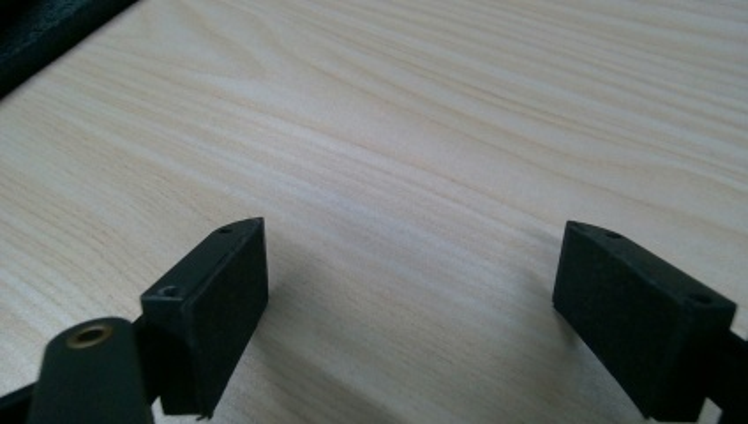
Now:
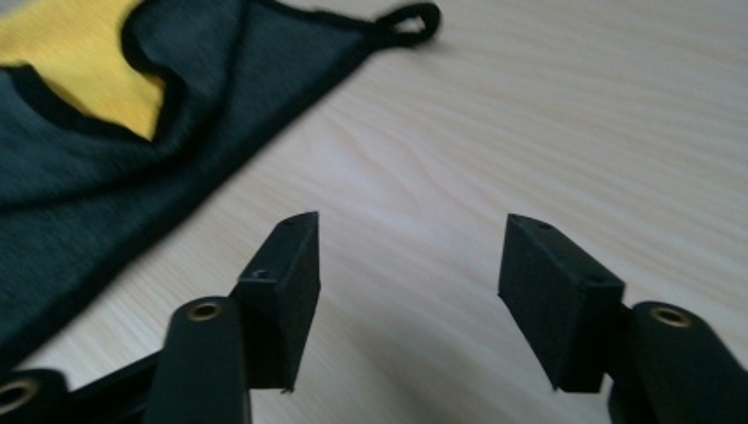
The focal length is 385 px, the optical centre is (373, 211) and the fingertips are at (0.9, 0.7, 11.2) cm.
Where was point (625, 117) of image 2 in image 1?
out of view
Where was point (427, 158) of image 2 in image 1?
[278, 26]
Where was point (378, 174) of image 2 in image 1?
[224, 44]
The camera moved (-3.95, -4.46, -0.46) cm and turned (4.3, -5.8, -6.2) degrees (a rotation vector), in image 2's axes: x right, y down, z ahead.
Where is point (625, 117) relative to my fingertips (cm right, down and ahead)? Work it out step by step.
In image 1: out of view, so can't triangulate
Estimated depth ≈ 18.4 cm
Right of the camera ≈ 12.2 cm
Down from the camera ≈ -4.5 cm
Offset = (right, down, depth) - fingertips = (12.2, -4.5, 18.4) - (0.9, 0.7, 11.2) = (11.3, -5.2, 7.2) cm
Between the fingers? no
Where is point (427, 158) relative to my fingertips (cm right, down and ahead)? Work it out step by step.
In image 1: (278, 26)
Lens distortion: small
With the camera's turn undone = (278, 26) rotated by (-4.3, 5.8, 6.2) degrees = (339, 57)
Shift in y = 57 - 158 = -101 px
Pixels from centre = 57 - 211 = -154 px
Depth = (focal length · move down - pixels from centre · move ahead) / shift = (385 · (-4.46) - (-154) · (-0.46)) / (-101) = (-1717.1 - 70.84) / (-101) = -1787.94 / (-101) = 17.7 cm
Right of the camera = (x - centre x) · depth / focal length = (427 - 373) · 17.7 / 385 = 2.5 cm
Down from the camera = (y - centre y) · depth / focal length = (158 - 211) · 17.7 / 385 = -2.4 cm
Offset = (right, down, depth) - fingertips = (2.5, -2.4, 17.7) - (0.9, 0.7, 11.2) = (1.6, -3.1, 6.5) cm
Between the fingers? no
